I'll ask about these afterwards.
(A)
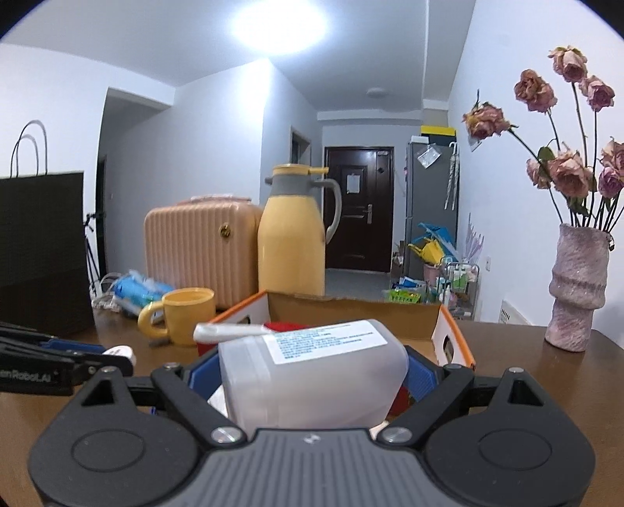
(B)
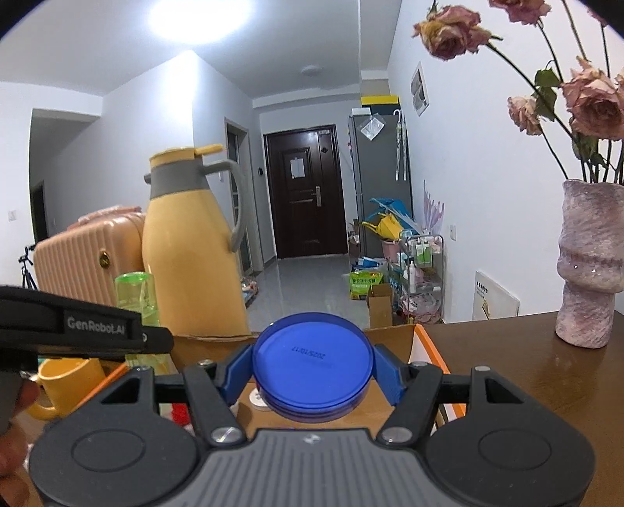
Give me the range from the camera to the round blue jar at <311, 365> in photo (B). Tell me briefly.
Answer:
Close to 0.13 m.
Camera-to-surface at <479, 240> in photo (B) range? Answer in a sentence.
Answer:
The depth is 1.20 m.
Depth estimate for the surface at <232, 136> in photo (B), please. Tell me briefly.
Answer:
Close to 3.43 m.
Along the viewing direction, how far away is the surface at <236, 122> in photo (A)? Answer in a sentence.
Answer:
That's 2.71 m.
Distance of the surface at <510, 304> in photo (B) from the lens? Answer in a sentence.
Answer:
I'd estimate 0.90 m.
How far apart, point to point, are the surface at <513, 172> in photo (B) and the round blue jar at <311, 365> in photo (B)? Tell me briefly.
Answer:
~1.06 m
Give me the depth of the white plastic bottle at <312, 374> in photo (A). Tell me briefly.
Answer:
Looks like 0.10 m.
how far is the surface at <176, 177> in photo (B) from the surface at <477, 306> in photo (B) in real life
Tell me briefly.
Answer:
Just about 1.33 m.
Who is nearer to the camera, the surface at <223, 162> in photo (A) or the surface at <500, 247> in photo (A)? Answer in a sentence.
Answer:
The surface at <500, 247> in photo (A) is in front.
